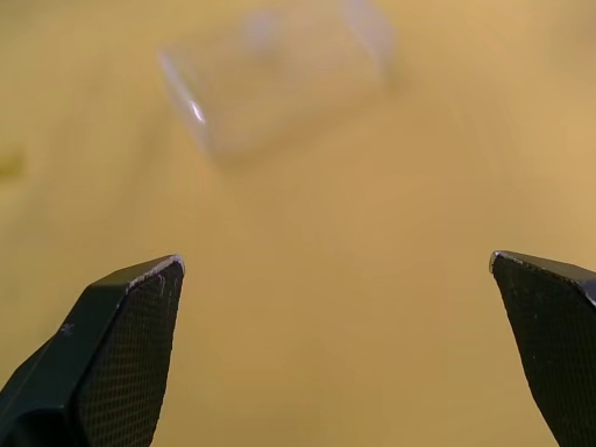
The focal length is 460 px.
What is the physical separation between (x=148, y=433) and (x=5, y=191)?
0.123 metres

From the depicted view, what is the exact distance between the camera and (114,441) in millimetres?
64

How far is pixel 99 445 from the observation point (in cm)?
6.0

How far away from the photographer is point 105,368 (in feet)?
0.206

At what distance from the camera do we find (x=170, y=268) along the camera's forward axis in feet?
0.314

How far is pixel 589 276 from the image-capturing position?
0.249 feet

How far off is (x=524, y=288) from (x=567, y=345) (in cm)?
1.7

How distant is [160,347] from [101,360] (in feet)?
0.085

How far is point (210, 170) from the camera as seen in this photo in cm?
17.1

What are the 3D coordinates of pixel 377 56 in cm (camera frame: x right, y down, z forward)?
(3.6, -7.6, 20.5)

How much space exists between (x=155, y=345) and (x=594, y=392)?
7.4 centimetres

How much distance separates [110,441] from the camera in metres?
0.063

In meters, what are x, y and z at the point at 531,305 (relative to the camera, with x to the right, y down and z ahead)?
(0.045, 0.016, 0.087)

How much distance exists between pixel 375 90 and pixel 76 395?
6.86 inches

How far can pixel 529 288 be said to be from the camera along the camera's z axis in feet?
0.288

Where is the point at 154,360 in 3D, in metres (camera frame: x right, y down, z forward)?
(-0.026, 0.025, 0.083)

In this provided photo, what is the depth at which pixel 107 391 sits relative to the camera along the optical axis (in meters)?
0.063
